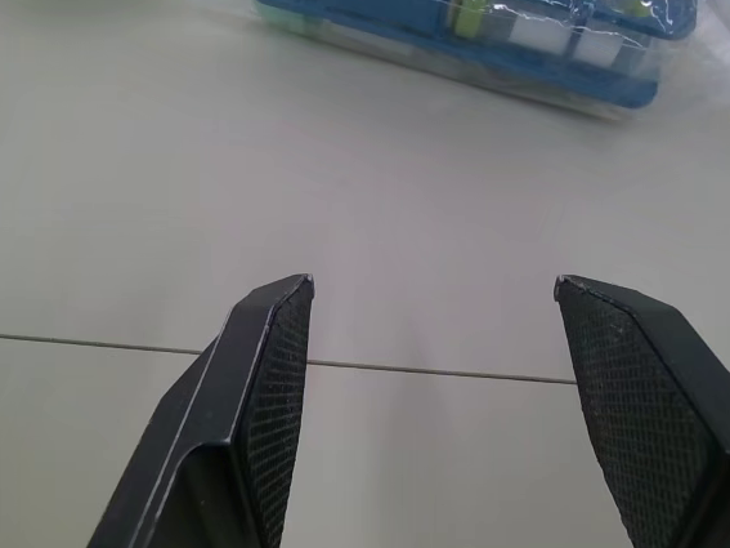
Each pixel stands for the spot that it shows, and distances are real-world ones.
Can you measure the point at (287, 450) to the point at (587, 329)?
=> They're about 5.4 centimetres apart.
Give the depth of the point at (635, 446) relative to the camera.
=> Its depth is about 7.1 centimetres.
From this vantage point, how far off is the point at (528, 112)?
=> I'd say 32.1 centimetres.
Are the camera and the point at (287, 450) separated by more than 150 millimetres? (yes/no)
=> no
